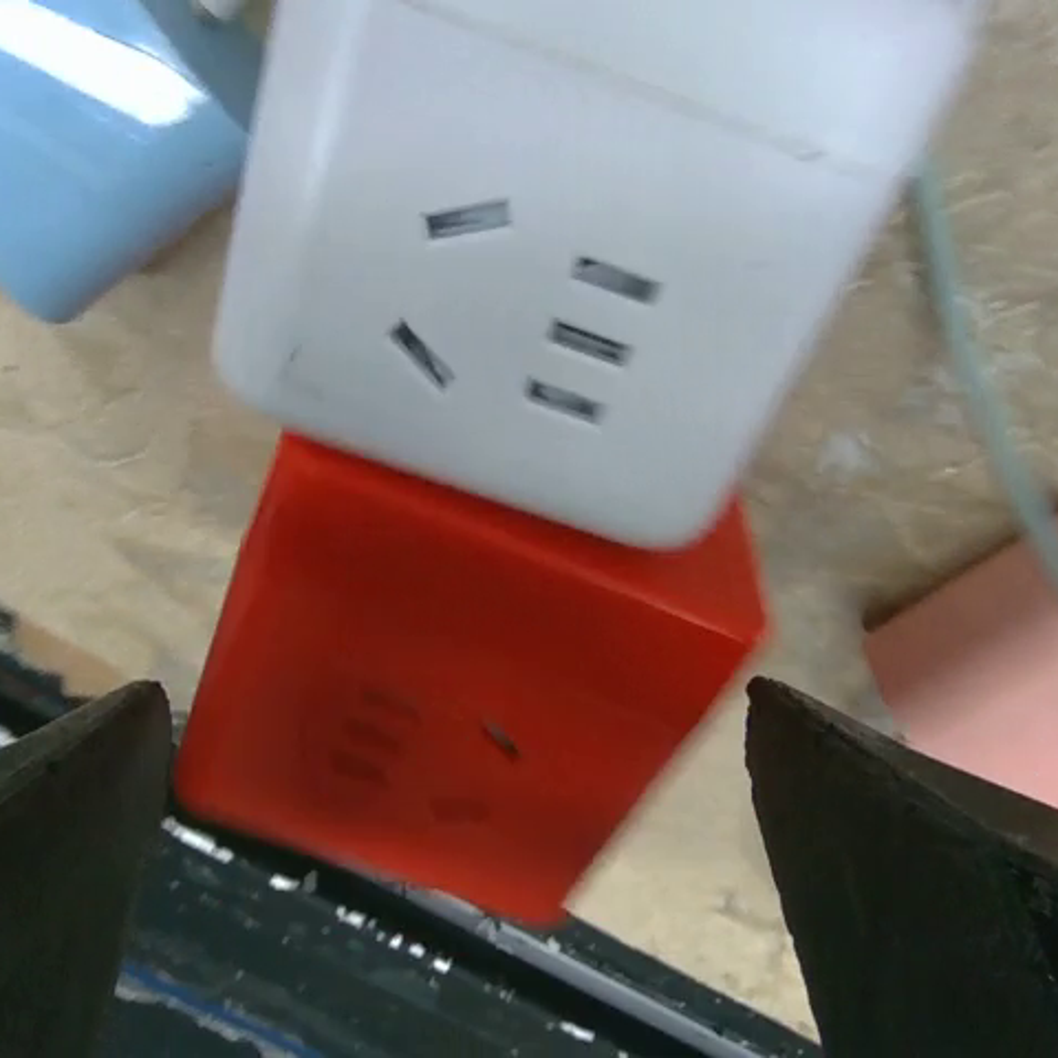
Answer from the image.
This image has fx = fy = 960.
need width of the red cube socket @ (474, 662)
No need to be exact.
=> 6 cm.
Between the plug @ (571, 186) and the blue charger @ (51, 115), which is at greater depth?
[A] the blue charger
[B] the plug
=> [A] the blue charger
